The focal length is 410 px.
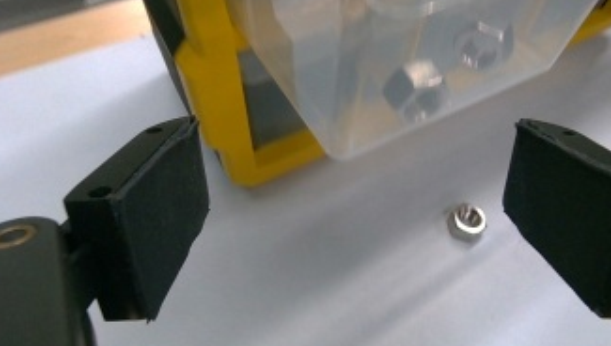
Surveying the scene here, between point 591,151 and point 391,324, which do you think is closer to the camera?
point 591,151

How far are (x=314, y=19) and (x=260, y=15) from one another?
0.109 ft

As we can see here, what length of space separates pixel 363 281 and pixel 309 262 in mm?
34

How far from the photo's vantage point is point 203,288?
238 mm

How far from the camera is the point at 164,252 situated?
86 millimetres

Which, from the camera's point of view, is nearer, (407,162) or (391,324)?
(391,324)

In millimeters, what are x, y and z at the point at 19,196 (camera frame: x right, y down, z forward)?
(-185, 15, 276)

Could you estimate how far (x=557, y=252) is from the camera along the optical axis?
0.281ft

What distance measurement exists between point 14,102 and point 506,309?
0.378 m

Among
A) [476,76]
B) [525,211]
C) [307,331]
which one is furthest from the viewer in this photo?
[307,331]

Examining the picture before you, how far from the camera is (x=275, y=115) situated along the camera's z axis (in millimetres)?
247

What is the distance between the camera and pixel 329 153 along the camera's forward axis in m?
0.146

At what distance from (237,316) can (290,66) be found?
0.477ft

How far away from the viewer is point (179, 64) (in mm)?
188

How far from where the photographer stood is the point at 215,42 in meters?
0.178

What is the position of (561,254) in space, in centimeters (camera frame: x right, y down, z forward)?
(5.6, 1.8, 8.5)

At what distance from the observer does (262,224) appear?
10.30 inches
